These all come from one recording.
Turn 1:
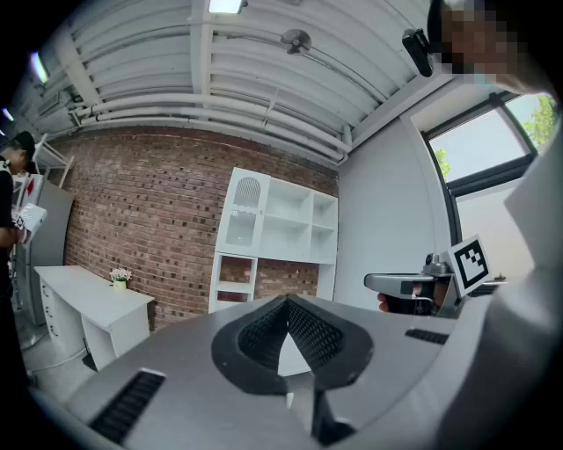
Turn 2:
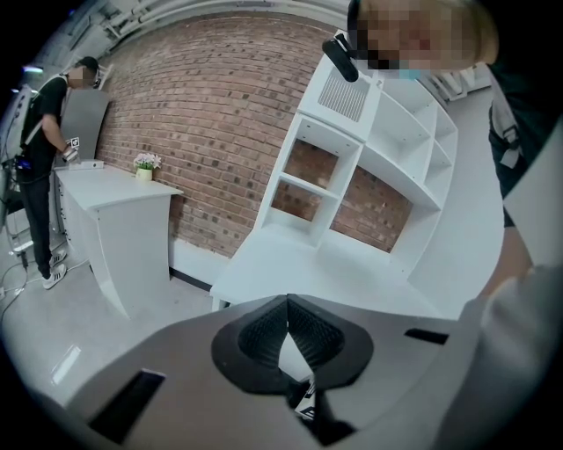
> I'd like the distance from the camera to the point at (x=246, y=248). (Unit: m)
0.38 metres
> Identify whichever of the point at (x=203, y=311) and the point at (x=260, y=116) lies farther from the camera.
the point at (x=203, y=311)
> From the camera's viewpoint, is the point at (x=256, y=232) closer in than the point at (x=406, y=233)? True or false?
true
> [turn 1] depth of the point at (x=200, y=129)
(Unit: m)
1.20 metres
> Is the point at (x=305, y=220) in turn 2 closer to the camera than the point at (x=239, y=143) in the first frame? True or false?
true
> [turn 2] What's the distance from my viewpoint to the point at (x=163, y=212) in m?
0.63 metres
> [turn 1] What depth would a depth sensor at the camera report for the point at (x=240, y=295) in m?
1.09 metres
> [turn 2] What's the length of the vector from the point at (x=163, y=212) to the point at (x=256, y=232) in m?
0.62 metres
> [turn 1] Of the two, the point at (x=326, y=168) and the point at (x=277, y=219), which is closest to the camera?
the point at (x=277, y=219)
